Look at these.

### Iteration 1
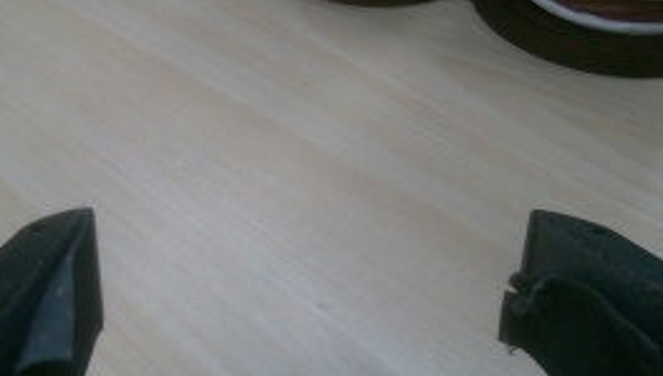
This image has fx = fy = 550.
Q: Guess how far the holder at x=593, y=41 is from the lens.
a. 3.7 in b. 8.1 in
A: b
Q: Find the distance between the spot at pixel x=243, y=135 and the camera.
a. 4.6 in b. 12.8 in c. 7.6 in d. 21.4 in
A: c
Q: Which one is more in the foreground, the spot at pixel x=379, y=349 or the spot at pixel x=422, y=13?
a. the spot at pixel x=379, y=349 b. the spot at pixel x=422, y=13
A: a
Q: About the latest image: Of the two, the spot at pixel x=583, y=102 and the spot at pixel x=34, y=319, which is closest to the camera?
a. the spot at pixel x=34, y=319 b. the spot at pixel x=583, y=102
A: a

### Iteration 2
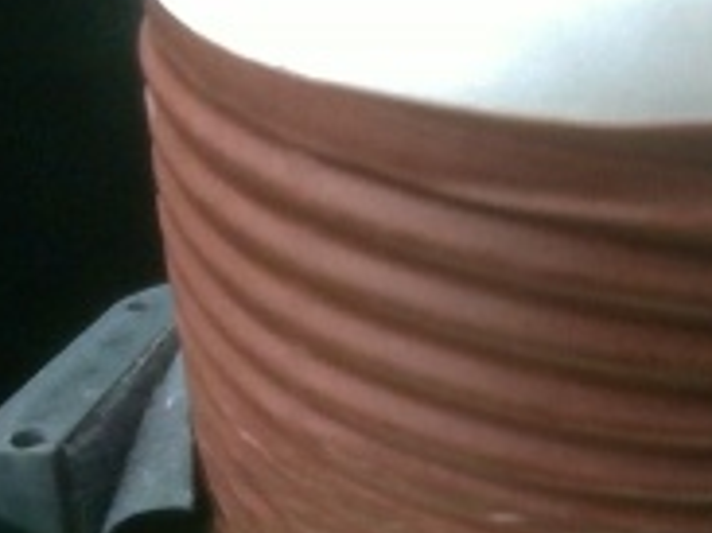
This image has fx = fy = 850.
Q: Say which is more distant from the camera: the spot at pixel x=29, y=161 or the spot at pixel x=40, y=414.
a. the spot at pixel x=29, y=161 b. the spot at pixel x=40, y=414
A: a
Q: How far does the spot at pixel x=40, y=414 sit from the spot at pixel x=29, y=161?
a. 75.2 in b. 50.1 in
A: b
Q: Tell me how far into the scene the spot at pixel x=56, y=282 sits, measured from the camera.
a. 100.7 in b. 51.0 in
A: b
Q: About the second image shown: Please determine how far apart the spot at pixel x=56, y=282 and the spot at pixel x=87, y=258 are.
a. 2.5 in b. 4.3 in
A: a

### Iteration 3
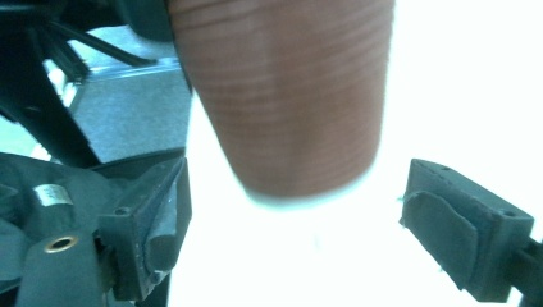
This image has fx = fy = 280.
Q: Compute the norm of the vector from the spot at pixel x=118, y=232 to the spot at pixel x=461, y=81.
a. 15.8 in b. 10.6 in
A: b
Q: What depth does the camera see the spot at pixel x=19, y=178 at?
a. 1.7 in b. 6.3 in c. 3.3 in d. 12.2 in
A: d
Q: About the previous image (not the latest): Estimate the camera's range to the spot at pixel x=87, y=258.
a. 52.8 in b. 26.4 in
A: a
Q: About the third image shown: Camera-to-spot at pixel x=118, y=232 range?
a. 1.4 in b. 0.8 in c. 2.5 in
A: c
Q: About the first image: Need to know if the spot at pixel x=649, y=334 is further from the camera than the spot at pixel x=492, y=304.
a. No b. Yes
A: a
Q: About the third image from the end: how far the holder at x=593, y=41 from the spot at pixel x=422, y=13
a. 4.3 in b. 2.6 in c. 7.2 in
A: b
